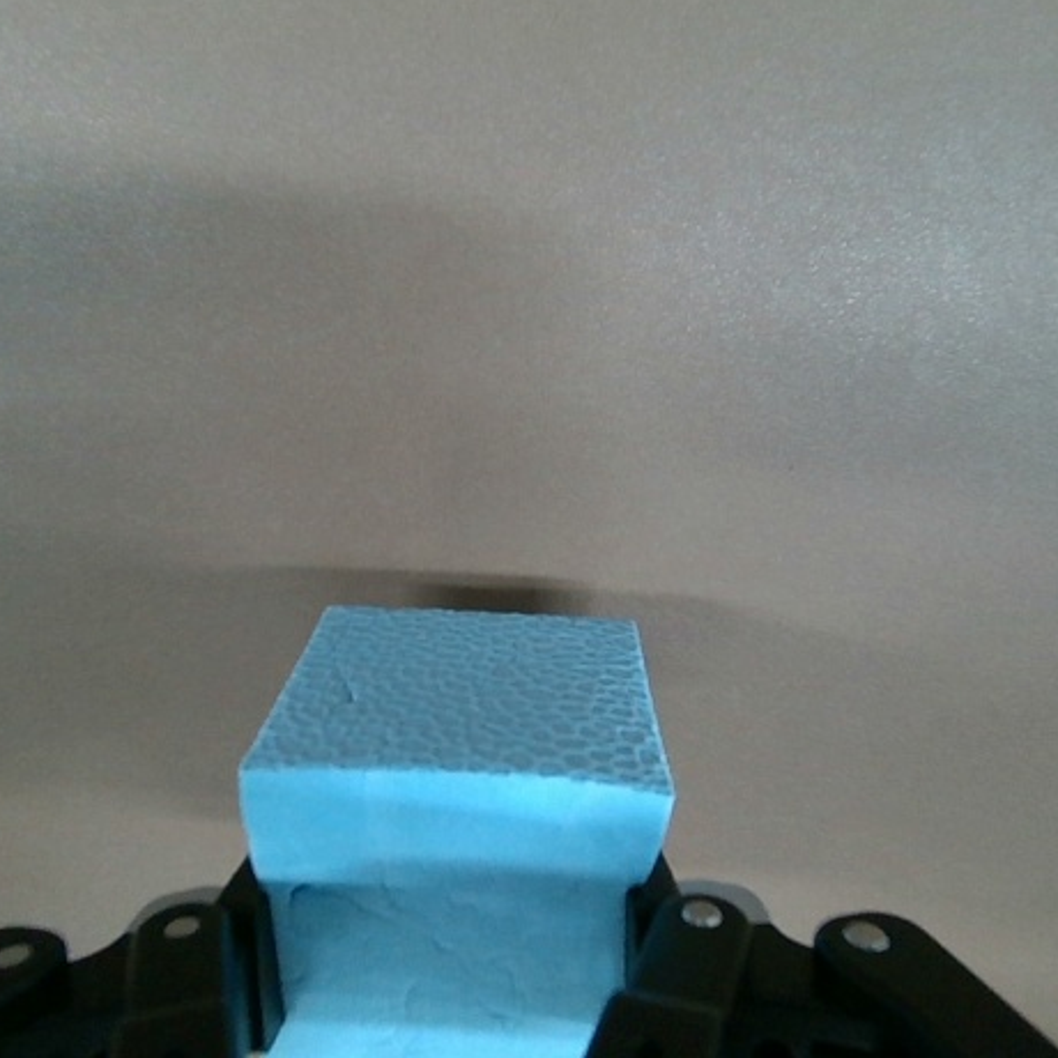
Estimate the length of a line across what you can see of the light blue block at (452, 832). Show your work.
True size ≈ 5.6 cm
Edge pixels: (249, 832), (663, 832)
Size in the image = 663 − 249 = 414 px
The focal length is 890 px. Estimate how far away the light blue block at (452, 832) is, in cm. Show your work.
Distance = focal length × true size / size in the image = 890 × 5.6 / 414 = 12.0 cm
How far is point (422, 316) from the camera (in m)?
0.182
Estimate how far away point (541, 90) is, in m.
0.171
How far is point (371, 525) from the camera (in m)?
0.194
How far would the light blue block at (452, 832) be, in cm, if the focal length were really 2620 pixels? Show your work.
Distance = focal length × true size / size in the image = 2620 × 5.6 / 414 = 35.4 cm
